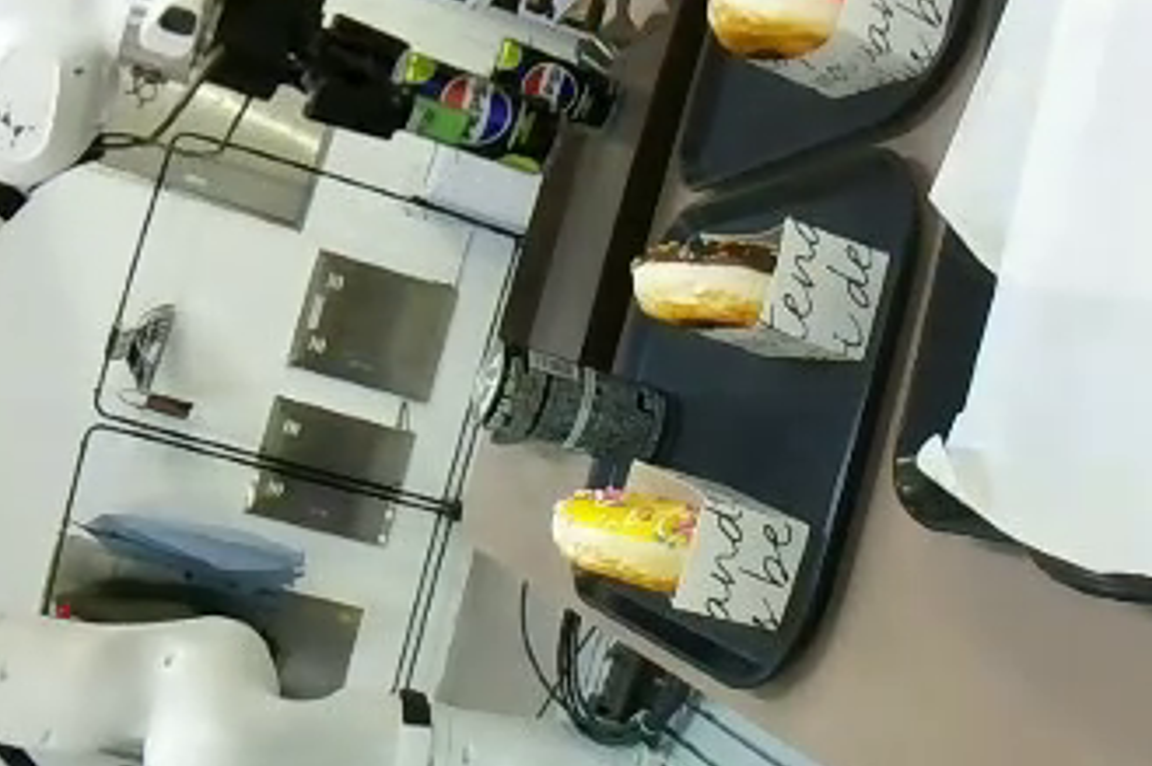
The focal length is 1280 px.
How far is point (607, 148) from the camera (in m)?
0.93
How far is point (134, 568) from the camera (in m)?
3.83
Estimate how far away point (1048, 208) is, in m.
0.43
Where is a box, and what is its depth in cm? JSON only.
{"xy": [744, 554], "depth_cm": 57.0}
